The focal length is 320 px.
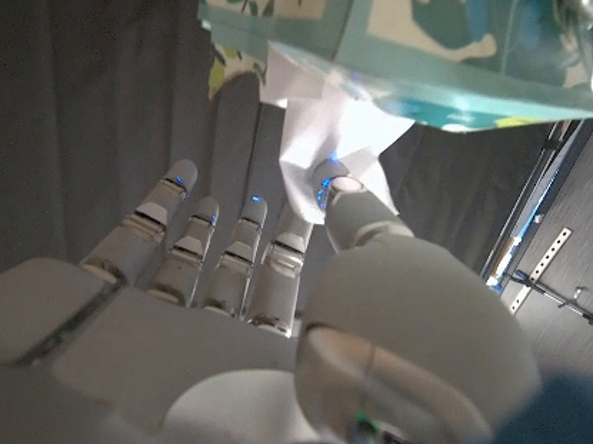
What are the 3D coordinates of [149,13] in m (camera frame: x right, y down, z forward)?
(-0.256, -0.332, 0.538)

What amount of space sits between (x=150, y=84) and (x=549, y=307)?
6.041ft

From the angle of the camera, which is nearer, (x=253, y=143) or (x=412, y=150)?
(x=253, y=143)

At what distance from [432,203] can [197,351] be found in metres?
0.91

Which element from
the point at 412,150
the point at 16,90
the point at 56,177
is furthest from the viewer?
the point at 412,150

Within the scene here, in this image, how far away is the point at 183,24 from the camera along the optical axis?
22.04 inches

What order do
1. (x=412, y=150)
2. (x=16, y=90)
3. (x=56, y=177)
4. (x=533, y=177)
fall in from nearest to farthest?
1. (x=16, y=90)
2. (x=56, y=177)
3. (x=412, y=150)
4. (x=533, y=177)

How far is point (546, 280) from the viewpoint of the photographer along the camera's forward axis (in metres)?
1.58

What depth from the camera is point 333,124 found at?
0.419 feet

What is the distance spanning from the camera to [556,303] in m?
1.56

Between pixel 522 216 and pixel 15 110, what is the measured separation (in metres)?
1.28

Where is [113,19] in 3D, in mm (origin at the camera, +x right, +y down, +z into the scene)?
(-312, -318, 523)

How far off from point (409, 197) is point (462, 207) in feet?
0.60

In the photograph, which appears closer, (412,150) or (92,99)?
(92,99)

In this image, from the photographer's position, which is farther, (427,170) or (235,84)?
(427,170)

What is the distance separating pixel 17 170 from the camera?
1.782ft

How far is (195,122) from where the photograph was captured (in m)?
0.62

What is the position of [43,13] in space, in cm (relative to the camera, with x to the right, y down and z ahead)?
(-41.2, -31.3, 49.0)

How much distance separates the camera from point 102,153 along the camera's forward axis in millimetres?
581

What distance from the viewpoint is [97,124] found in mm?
563

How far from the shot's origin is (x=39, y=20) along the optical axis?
0.49m

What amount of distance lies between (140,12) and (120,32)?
0.153ft

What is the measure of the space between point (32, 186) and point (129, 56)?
11.48 inches
